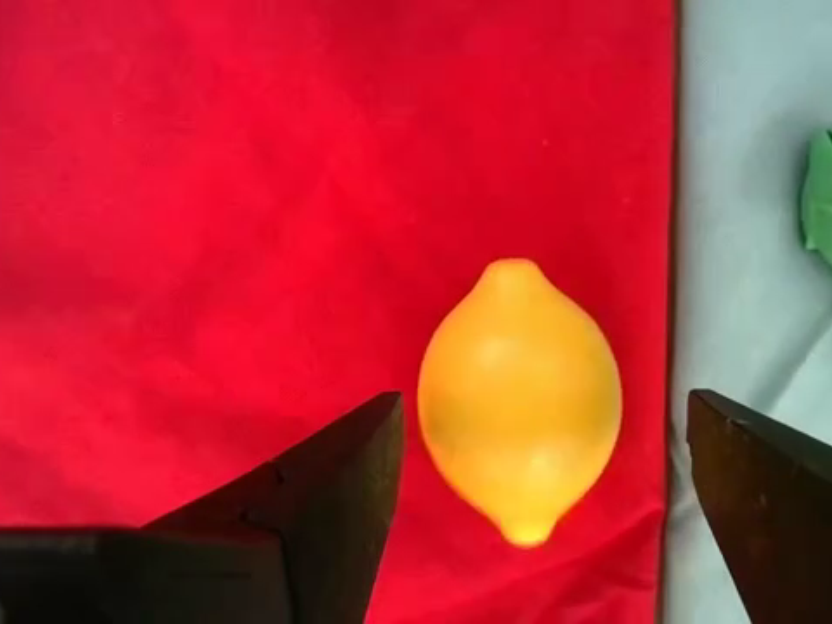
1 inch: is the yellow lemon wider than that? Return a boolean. True
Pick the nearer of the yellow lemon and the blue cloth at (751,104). The yellow lemon
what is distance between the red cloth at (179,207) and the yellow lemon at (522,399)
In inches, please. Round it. Around 3 inches
